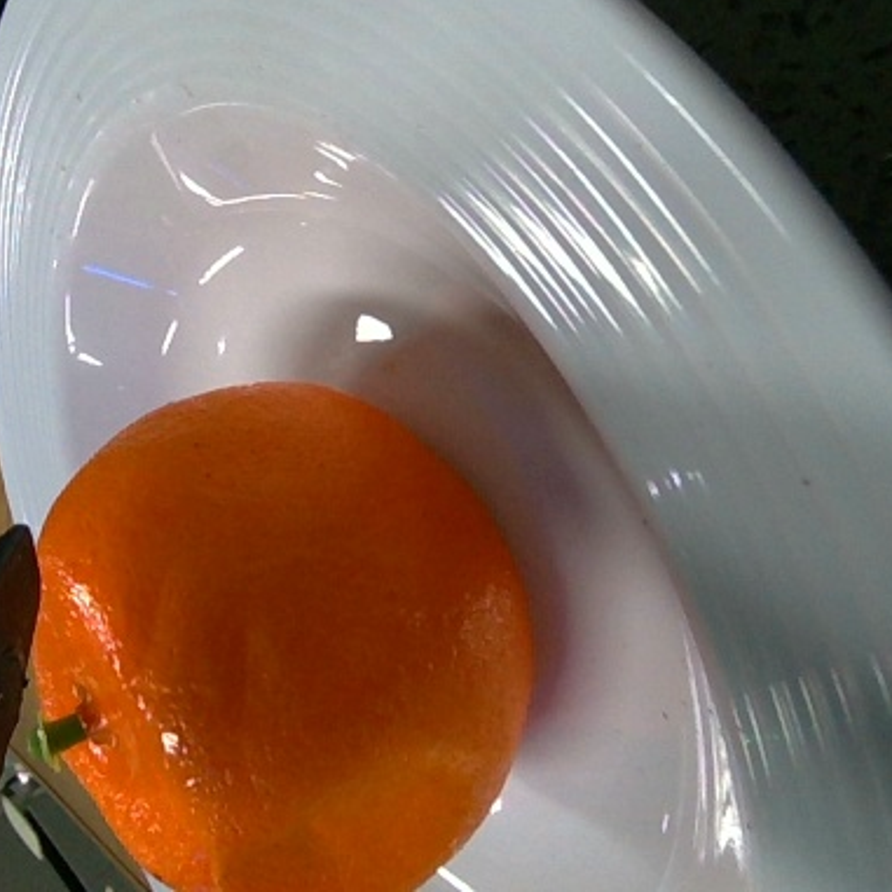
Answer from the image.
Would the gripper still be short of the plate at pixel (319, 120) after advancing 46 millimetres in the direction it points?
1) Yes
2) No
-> 2
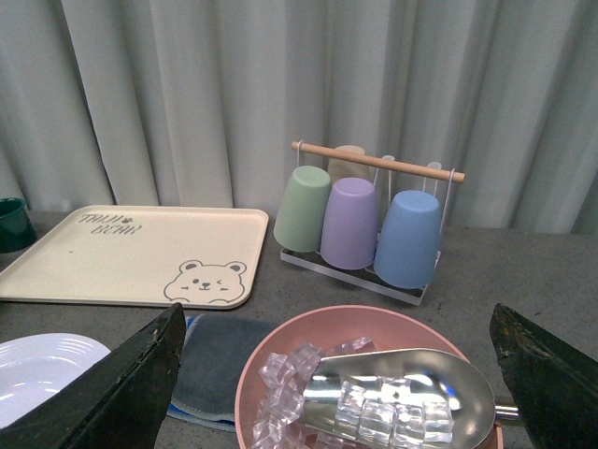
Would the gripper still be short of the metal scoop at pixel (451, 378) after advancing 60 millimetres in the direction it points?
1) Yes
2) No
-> 1
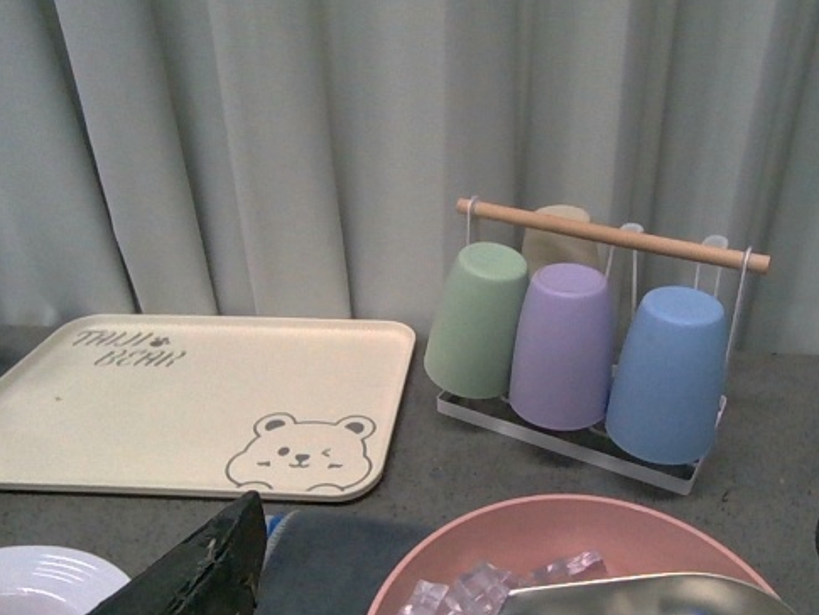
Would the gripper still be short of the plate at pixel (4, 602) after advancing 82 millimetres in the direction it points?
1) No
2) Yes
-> 2
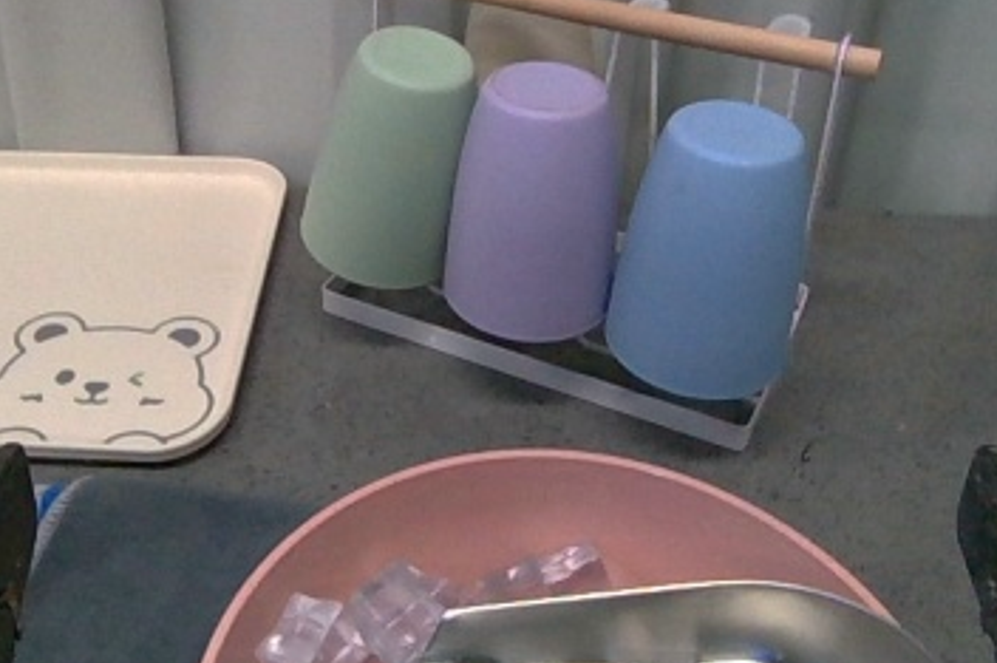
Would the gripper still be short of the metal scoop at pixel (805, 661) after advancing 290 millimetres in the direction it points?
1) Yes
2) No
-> 2
